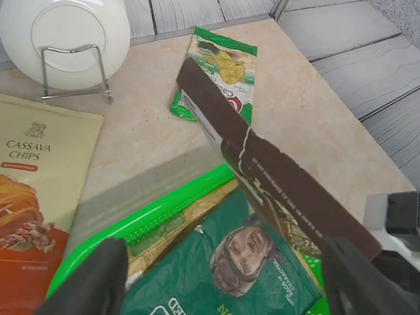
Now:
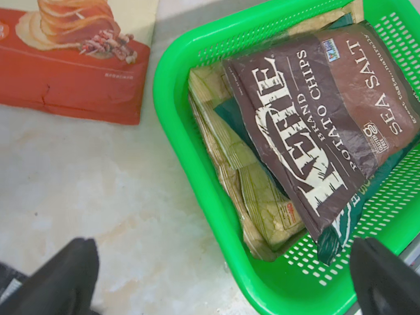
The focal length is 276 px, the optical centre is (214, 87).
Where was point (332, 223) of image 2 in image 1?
out of view
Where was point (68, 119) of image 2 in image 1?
out of view
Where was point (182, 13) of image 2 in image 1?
[105, 192]
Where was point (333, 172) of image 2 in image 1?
out of view
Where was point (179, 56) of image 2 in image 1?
[78, 263]
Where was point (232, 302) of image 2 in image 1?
out of view
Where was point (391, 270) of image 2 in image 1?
on the gripper
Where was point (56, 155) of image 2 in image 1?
out of view
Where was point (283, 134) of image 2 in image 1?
out of view
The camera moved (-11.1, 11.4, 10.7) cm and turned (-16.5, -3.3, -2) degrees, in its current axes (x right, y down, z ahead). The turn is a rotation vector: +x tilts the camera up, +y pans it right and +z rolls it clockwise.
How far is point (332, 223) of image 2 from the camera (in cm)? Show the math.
In image 1: out of view, so can't triangulate
Depth ≈ 25.0 cm
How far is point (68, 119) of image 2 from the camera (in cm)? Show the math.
In image 1: out of view, so can't triangulate
Depth ≈ 29.5 cm
